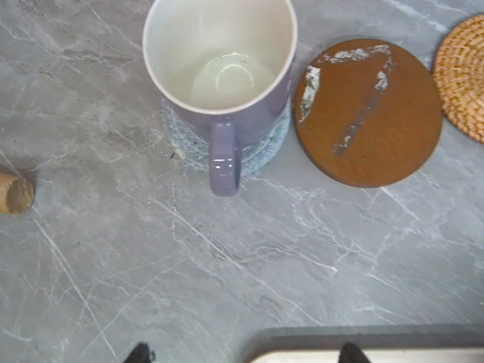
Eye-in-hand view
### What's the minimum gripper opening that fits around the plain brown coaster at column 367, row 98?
It's about 0.108 m across.

